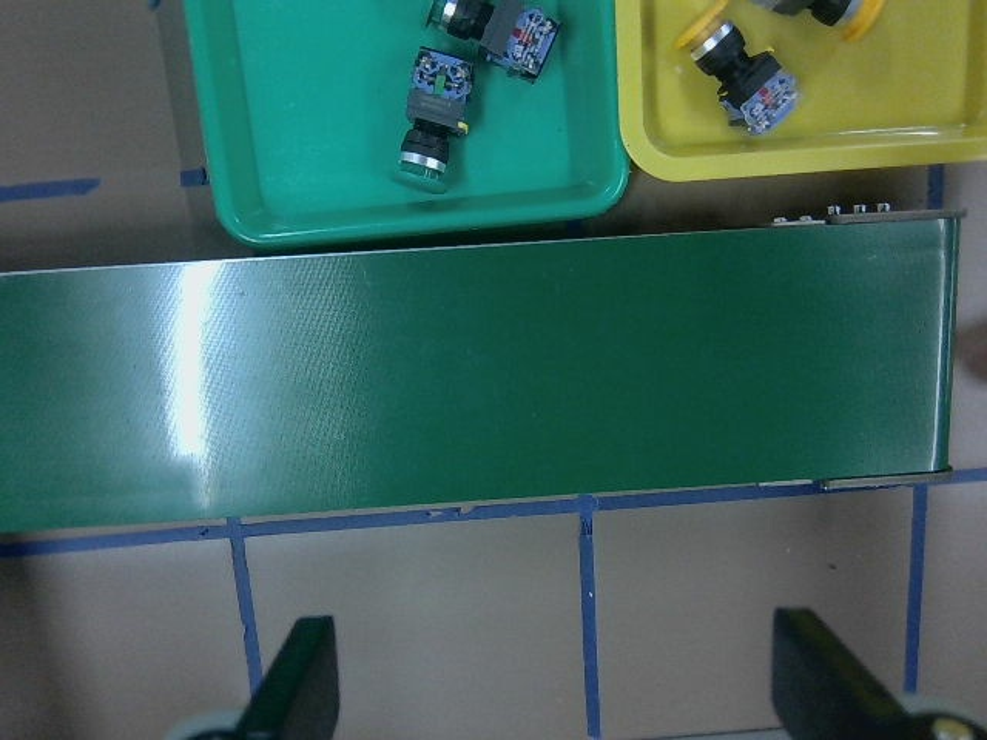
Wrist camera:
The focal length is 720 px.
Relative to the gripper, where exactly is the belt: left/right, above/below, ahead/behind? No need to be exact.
left by 32 millimetres, up by 21 millimetres, forward by 253 millimetres
